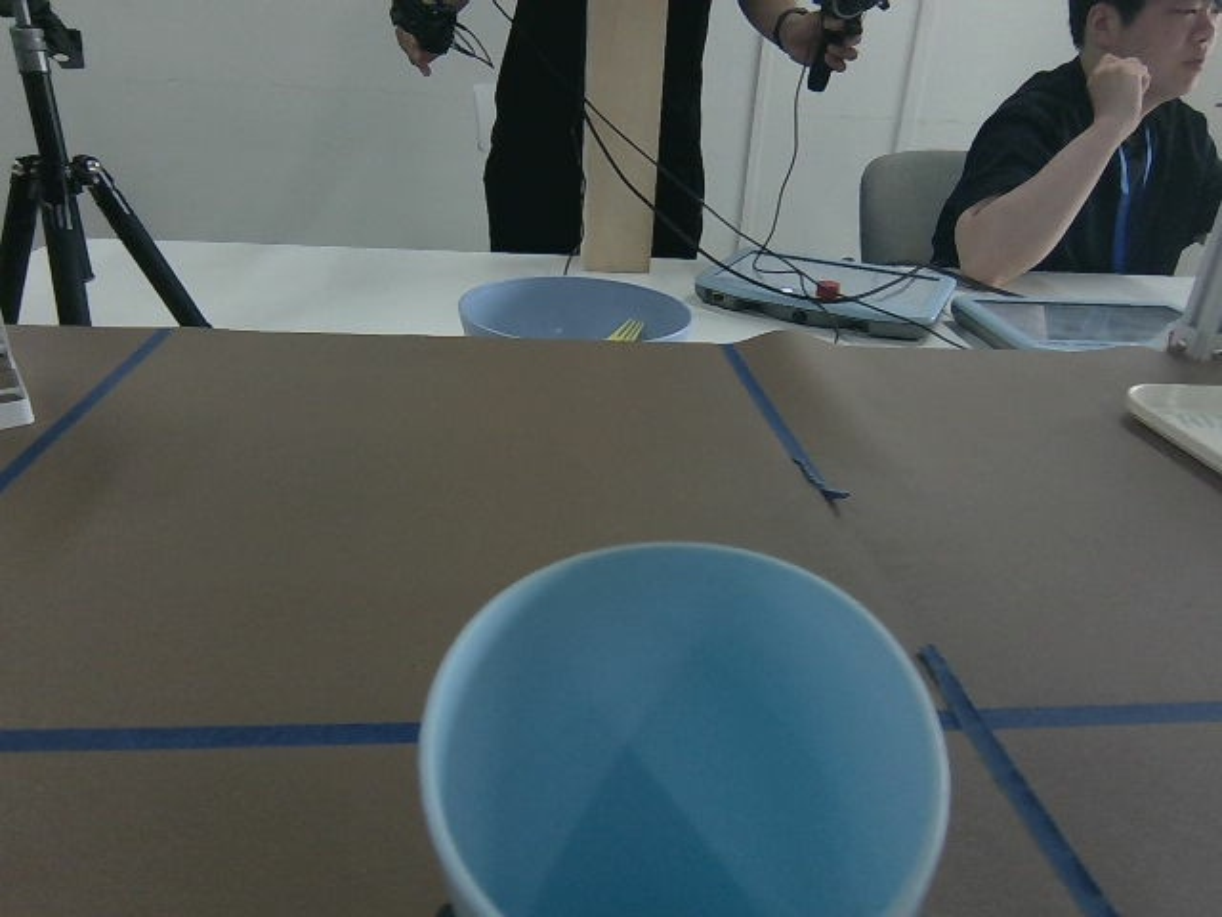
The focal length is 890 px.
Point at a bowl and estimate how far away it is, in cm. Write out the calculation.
Position in the image: (527, 306)
Opposite edges: (459, 306), (690, 310)
Apparent size = √((690 − 459)² + (310 − 306)²) = 231 px
Actual size ≈ 19.6 cm
Depth = focal length × actual size ÷ apparent size = 890 × 19.6 ÷ 231 = 75.5 cm
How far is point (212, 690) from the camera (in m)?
0.30
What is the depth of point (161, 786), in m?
0.27
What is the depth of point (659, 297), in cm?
79.9
